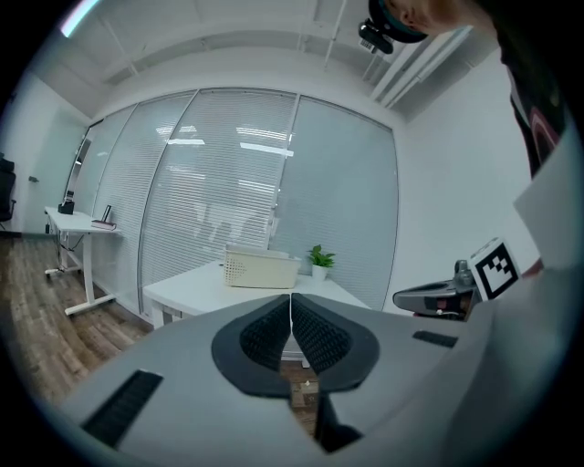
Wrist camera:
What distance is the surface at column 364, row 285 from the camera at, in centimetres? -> 101.6 centimetres
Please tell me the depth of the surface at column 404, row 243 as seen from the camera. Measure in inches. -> 41.9 inches
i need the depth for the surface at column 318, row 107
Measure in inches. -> 41.6 inches
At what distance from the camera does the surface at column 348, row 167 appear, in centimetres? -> 104.7 centimetres
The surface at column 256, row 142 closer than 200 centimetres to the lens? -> yes
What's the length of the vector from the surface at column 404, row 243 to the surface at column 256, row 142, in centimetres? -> 155.9 centimetres
